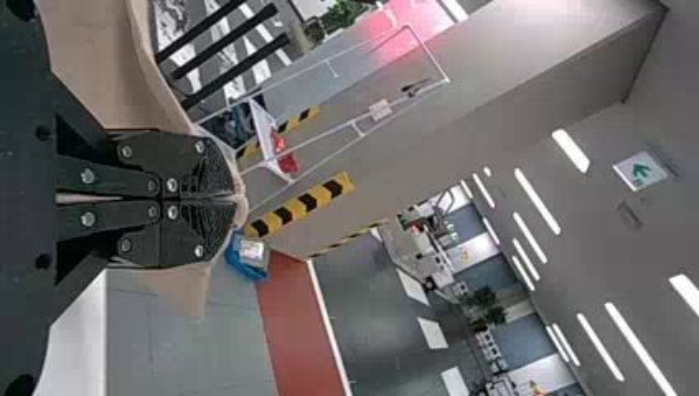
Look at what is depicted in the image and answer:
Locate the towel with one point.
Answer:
(99,66)

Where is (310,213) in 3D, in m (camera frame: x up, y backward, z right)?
(-0.115, -2.410, -0.296)

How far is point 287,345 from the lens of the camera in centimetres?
224.9

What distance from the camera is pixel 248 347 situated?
1891 millimetres

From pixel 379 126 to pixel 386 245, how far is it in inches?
194.65

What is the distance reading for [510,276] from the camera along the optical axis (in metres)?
13.723

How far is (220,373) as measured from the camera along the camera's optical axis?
5.335 ft

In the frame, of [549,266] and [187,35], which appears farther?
[549,266]

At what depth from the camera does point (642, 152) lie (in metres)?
2.490

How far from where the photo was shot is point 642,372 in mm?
5252

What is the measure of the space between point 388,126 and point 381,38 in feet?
2.362

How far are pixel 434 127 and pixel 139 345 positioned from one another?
69.84 inches

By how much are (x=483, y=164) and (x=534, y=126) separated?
421 millimetres

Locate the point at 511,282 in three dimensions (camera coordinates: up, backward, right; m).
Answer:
(-3.315, -13.662, 6.018)

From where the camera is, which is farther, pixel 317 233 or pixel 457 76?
pixel 317 233

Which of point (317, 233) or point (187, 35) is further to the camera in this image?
point (317, 233)

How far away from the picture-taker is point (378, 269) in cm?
534.8

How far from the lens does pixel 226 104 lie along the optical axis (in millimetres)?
3099
